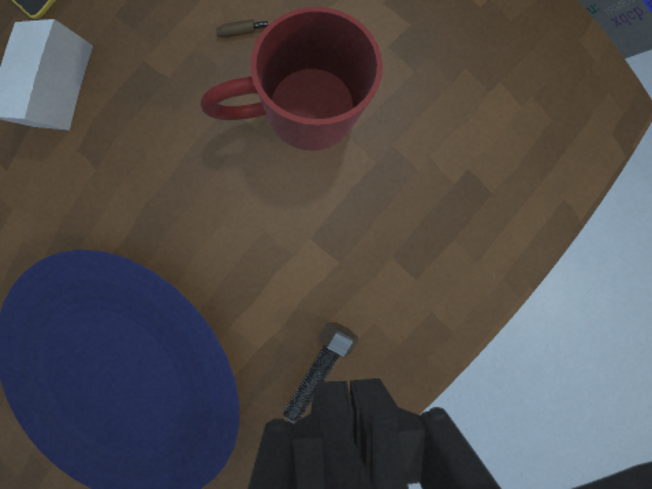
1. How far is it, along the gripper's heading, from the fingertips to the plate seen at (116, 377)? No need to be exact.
17 centimetres.
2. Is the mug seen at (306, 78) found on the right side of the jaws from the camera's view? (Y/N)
N.
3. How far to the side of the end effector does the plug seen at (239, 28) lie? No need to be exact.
Left: 7 centimetres.
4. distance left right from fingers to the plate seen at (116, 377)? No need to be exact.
Left: 18 centimetres.
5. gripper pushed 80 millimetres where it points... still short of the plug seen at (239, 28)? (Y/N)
Y.
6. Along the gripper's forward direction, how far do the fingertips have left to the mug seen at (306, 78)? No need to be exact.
16 centimetres.
